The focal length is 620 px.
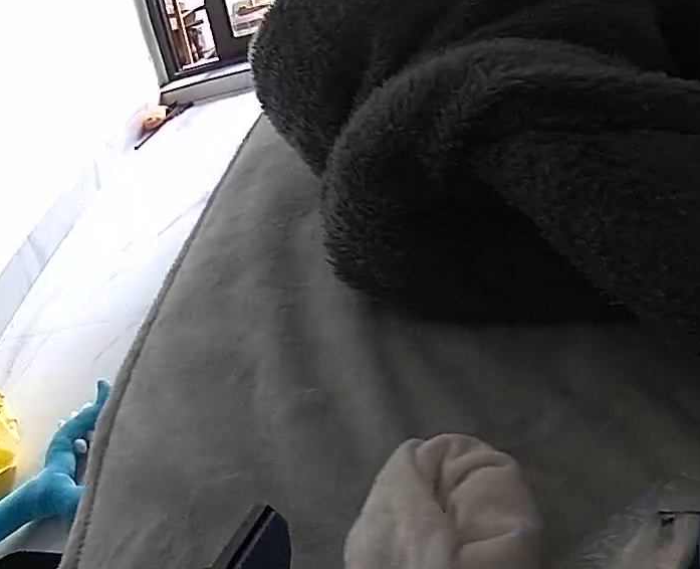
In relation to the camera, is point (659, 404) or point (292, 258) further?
point (292, 258)

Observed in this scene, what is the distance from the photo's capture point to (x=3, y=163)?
4.422ft

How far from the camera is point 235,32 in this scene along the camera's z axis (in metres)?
2.203

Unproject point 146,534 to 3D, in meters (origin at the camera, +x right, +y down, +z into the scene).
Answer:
(-0.087, 0.096, 0.226)

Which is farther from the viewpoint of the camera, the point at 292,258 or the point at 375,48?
the point at 292,258

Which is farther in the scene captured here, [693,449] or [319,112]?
[319,112]

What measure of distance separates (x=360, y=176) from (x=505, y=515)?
151mm

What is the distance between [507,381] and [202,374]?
0.480 ft

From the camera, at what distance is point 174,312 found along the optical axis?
1.175ft

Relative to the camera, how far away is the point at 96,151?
177.1cm

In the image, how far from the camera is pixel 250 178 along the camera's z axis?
47.0 cm

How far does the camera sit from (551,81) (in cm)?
19.8

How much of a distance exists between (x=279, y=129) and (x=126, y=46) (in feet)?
6.316

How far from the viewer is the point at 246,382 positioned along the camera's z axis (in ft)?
0.920

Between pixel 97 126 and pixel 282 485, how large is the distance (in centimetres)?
184.3

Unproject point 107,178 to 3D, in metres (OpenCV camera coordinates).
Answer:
(-0.768, -0.333, 1.811)

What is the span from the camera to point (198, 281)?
0.374 m
